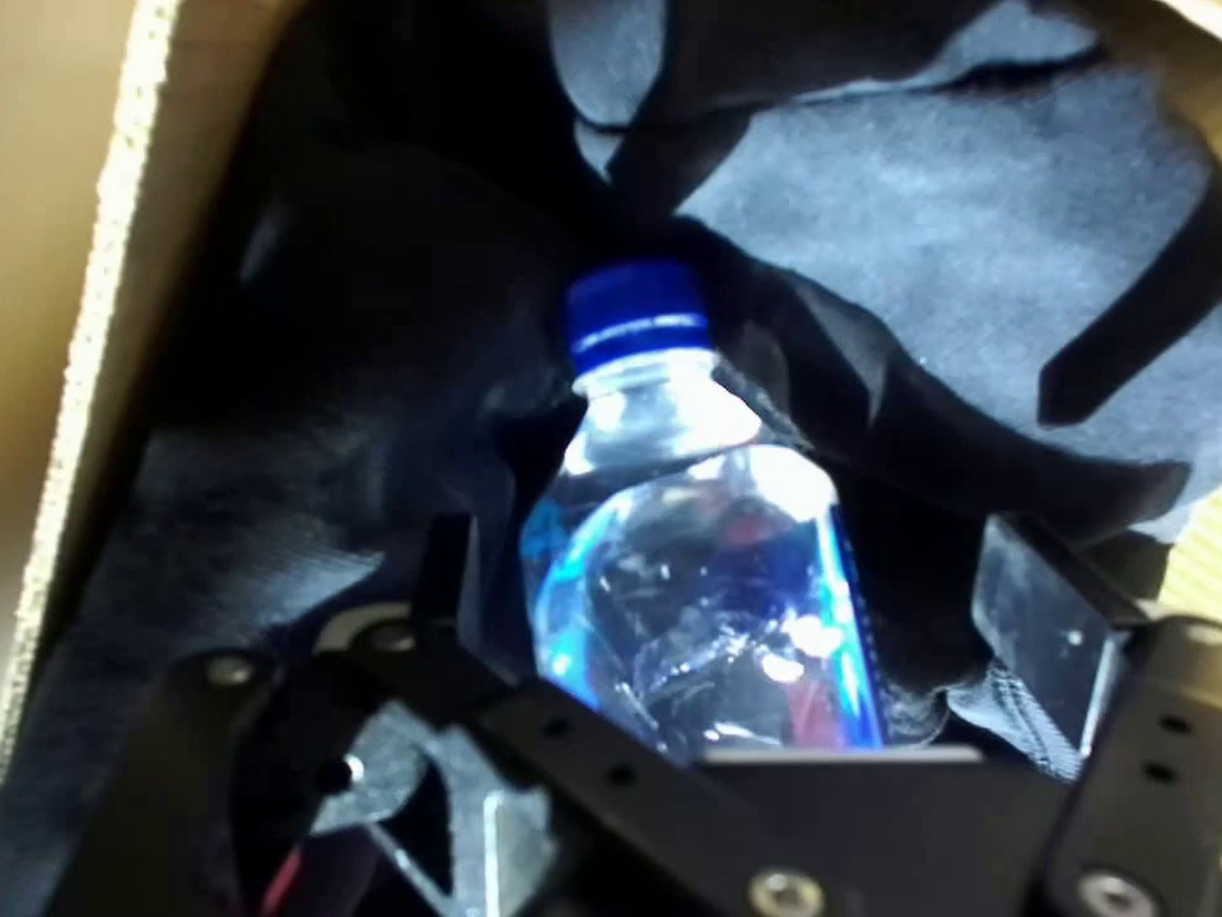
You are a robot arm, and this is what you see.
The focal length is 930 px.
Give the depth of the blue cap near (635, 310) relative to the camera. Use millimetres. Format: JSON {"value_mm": 171}
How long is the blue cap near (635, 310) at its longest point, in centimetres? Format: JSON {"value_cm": 2.7}
